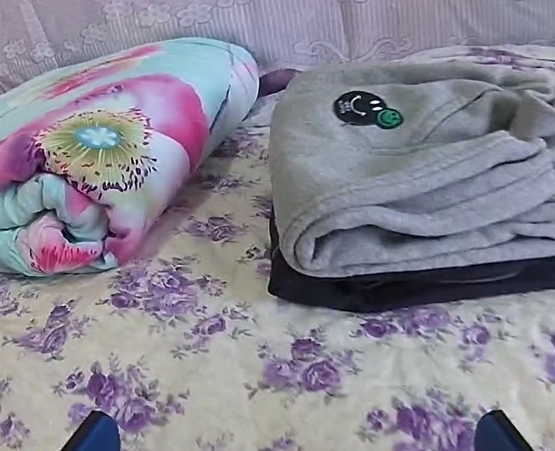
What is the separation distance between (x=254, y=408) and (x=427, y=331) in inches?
4.54

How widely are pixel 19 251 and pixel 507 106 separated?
0.378m

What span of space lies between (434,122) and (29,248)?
0.302m

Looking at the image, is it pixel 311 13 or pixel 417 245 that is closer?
pixel 417 245

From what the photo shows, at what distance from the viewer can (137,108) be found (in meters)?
0.347

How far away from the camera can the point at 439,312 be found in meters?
0.260

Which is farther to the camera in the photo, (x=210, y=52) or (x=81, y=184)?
(x=210, y=52)

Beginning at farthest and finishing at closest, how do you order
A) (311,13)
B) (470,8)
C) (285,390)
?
(311,13) > (470,8) > (285,390)

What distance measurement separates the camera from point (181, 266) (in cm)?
30.8

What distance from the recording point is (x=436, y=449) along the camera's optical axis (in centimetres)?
17.2

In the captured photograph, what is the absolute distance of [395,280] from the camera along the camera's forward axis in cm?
27.0

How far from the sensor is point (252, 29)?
59.8 centimetres

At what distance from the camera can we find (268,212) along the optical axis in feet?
1.287

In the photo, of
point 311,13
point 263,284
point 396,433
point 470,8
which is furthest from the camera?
point 311,13

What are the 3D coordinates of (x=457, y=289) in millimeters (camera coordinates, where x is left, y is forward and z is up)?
(-121, 270, -41)

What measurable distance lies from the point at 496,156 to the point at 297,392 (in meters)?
0.184

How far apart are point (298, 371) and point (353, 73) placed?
0.805ft

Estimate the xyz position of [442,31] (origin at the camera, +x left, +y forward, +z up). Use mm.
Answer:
(-229, 547, 288)

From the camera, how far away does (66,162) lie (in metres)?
0.269

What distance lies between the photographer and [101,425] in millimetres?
95

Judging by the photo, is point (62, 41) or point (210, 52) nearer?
point (210, 52)

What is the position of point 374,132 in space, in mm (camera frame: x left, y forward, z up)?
(-66, 292, 66)

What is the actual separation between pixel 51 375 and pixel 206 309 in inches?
4.17
